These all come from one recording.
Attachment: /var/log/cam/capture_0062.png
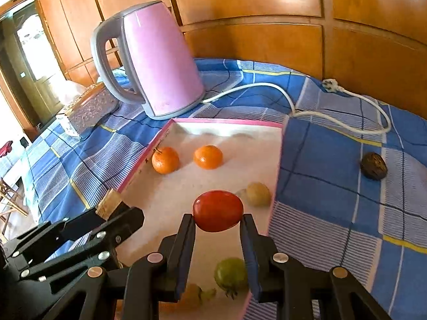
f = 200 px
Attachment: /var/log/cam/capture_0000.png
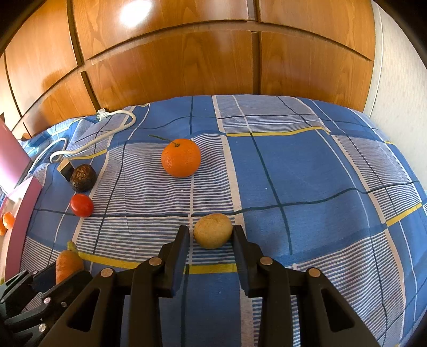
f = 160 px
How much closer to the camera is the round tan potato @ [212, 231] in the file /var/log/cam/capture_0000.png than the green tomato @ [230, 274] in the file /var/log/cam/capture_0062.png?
4.1 cm
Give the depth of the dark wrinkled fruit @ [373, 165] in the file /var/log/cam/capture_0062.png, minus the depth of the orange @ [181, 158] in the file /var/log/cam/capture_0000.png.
5.8 cm
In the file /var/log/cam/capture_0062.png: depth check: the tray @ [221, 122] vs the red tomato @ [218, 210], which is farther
the tray
